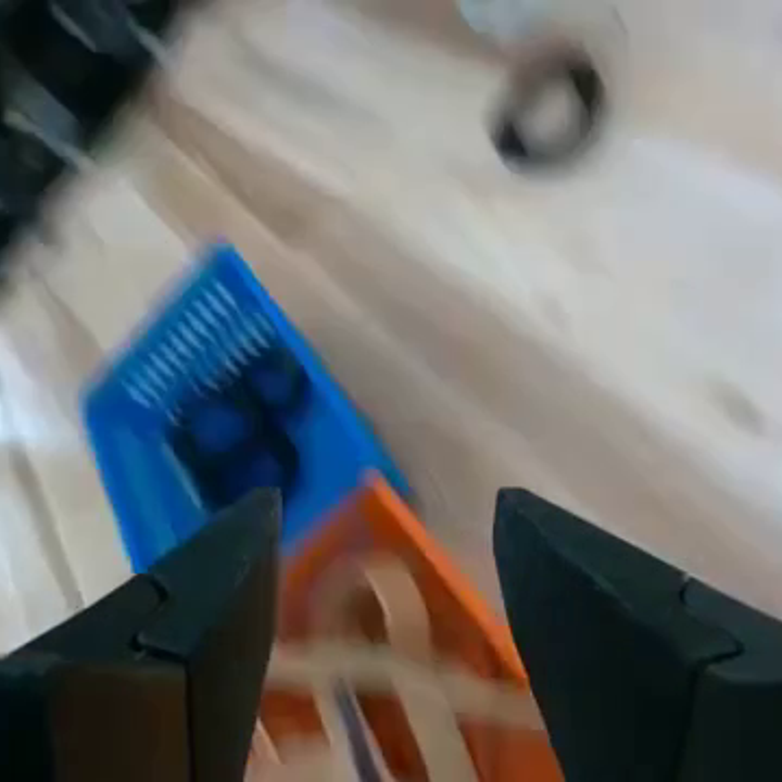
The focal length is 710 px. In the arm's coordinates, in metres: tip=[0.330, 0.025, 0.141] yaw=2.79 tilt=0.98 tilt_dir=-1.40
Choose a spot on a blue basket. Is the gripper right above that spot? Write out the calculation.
Blue basket: at (218, 324)
Going straight down, the gripper lands at: (655, 628)
Error right in the image: about -0.170 m
Error up in the image: about 0.155 m
Image right, in the arm's axes = (cos(yaw), sin(yaw)) = (cos(2.79), sin(2.79)) = (-0.939, 0.344)
Image up, in the arm's axes = (-sin(yaw), cos(yaw)) = (-0.344, -0.939)
Move = error right * image right + error up * image up = -0.170 * (-0.939, 0.344) + 0.155 * (-0.344, -0.939) = (0.106, -0.204) m
New position = tip + move = (0.330, 0.025) + (0.106, -0.204) = (0.436, -0.179) m
Length of the move = sqrt(0.106^2 + (-0.204)^2) = 0.230 m
Lined up (within 0.02 m)? 0.230 >= 0.02, so no
